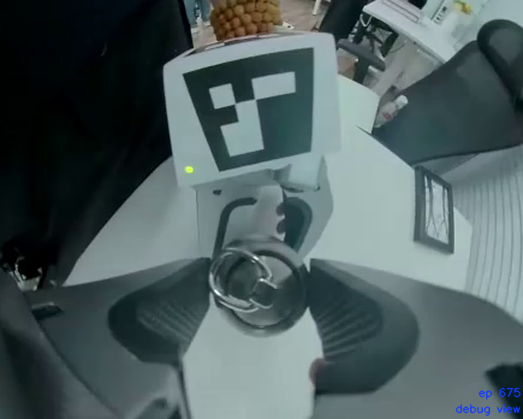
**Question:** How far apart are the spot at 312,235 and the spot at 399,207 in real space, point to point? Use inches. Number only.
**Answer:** 8.5

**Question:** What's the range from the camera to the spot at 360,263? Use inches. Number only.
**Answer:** 9.9

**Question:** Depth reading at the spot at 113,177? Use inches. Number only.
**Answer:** 7.5

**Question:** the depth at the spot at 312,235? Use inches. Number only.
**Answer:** 7.0

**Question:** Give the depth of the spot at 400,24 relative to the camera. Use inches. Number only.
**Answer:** 16.7

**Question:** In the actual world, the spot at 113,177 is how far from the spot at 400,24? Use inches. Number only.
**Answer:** 44.9

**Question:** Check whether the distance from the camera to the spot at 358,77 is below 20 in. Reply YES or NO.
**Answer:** NO

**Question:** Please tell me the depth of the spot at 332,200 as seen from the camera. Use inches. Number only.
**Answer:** 6.2

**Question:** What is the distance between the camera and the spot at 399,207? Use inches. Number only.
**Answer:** 10.9

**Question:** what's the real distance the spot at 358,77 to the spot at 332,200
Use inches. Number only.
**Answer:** 34.0

